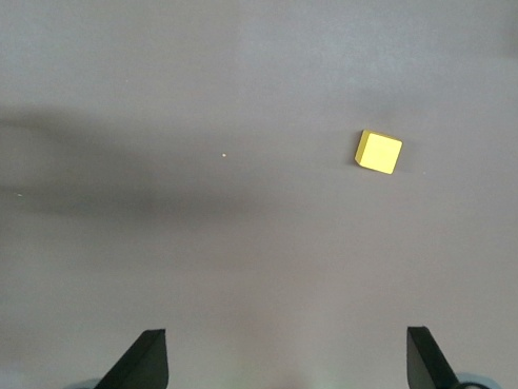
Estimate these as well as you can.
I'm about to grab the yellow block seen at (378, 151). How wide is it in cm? 5.7 cm wide.
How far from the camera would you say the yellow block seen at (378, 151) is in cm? Close to 57.9 cm.
